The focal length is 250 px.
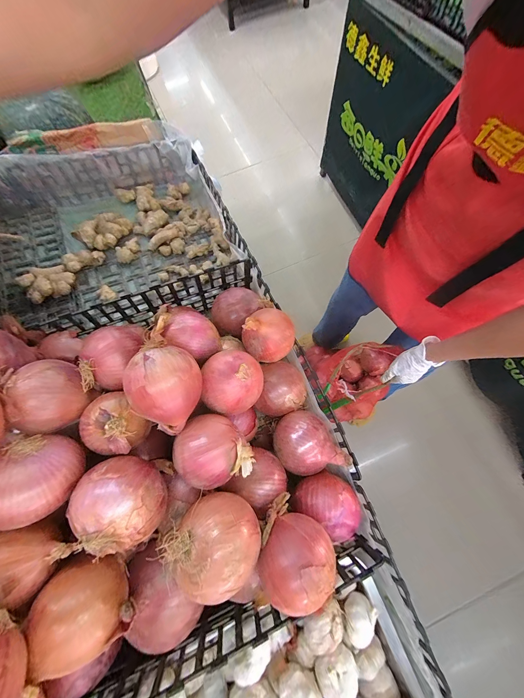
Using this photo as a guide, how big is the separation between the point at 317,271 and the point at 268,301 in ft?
3.730

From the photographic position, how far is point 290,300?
4.878ft

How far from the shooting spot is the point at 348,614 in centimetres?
31.2

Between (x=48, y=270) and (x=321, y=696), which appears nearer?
(x=321, y=696)

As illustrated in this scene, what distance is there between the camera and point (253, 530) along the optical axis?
26.8 centimetres

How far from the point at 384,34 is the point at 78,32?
1132 millimetres

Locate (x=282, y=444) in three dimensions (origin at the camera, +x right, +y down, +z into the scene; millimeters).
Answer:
(29, 138, 367)

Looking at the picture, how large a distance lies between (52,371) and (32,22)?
0.288 meters

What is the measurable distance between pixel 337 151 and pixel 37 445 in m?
1.671

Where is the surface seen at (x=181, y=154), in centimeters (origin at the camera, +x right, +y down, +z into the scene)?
(-17.6, -42.7, 55.8)

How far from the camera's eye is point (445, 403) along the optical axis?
4.283 ft

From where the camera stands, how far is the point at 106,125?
491 millimetres

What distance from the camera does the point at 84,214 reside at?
56.6 cm

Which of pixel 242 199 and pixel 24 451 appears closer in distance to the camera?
pixel 24 451

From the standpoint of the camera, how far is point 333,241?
4.590ft

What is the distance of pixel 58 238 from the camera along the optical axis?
0.528 meters

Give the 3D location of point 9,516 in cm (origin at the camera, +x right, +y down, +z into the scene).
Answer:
(-23.2, 15.4, 23.4)

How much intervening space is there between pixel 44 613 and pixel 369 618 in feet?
1.163

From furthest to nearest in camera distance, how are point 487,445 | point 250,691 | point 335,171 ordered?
point 335,171, point 487,445, point 250,691

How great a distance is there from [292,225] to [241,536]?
5.056 ft

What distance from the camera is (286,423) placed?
0.378m

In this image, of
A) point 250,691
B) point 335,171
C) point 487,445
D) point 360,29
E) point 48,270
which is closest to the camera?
point 250,691

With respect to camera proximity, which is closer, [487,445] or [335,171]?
[487,445]
